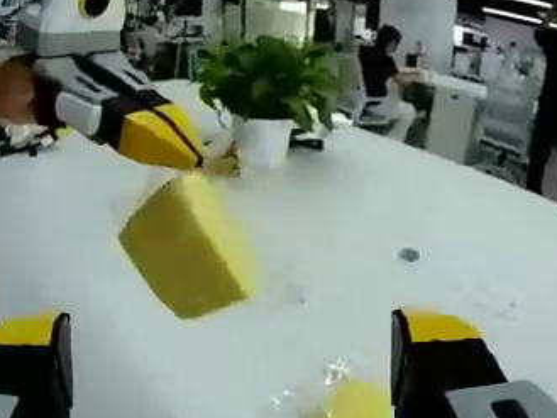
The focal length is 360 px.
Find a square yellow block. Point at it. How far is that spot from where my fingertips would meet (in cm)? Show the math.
Where the fingertips would meet: at (261, 305), depth ≈ 12.8 cm
Square yellow block: at (187, 246), depth ≈ 21.6 cm
Ahead = object depth − fingertip depth = 21.6 − 12.8 = 8.8 cm
Right of the fingertips ≈ -3.9 cm
Down from the fingertips ≈ -0.2 cm
Total distance = √(ahead² + right² + down²) = √(8.8² + (-3.9)² + (-0.2)²) = 9.6 cm
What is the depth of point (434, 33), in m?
4.220
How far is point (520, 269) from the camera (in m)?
0.475
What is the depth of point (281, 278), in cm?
50.5
